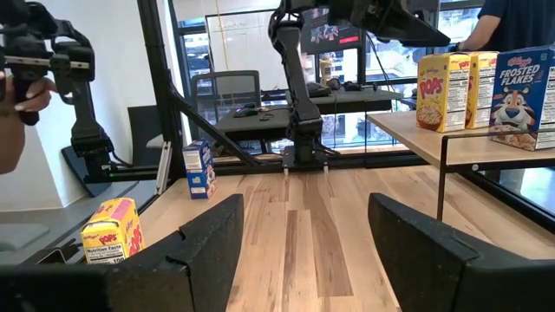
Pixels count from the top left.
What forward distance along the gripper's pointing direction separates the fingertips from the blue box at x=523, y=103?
25.8 centimeters.
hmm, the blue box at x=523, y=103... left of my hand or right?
Right.
